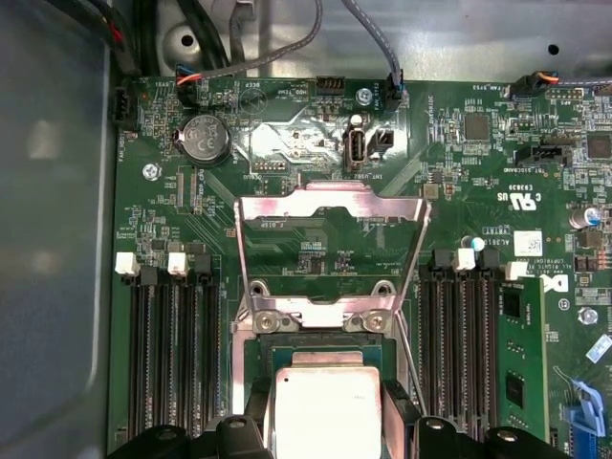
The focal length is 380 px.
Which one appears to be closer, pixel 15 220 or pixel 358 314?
pixel 15 220

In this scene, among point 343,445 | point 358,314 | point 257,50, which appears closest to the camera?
point 343,445

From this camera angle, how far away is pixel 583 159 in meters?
0.174

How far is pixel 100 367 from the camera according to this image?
0.157 meters

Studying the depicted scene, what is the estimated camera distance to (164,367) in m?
0.159

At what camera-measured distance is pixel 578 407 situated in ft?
0.538

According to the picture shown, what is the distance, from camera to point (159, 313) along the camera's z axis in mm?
160

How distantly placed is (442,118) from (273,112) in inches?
3.03

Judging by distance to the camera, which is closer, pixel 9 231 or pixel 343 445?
pixel 9 231

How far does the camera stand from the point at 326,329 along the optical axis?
0.524 feet

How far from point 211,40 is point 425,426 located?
18.5 centimetres

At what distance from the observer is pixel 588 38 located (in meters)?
0.192

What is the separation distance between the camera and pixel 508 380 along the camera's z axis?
0.503 feet

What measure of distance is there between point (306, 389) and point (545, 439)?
0.086 metres

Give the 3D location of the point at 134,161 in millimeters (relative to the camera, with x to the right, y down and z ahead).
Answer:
(-76, -32, 167)

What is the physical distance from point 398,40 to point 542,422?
0.177 metres

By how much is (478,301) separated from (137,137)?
166 millimetres

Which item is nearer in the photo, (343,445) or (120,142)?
(343,445)

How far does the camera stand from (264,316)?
0.158 metres

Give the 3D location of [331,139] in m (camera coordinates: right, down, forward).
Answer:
(0.011, -0.043, 0.170)

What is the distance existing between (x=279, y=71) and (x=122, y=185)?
9.2 centimetres

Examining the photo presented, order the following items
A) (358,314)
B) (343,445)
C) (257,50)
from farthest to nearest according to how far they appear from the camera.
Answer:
(257,50)
(358,314)
(343,445)

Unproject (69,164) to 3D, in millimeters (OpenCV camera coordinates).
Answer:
(-86, -25, 137)
